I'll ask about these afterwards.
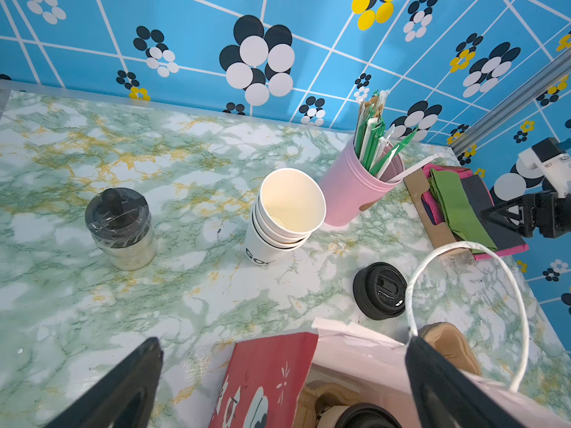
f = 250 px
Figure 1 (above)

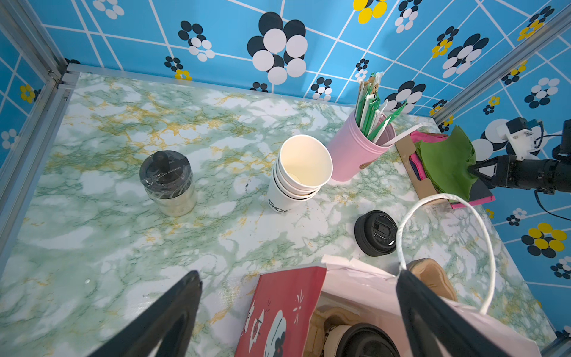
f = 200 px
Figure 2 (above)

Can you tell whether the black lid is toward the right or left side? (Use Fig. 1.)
left
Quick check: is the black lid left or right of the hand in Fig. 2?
right
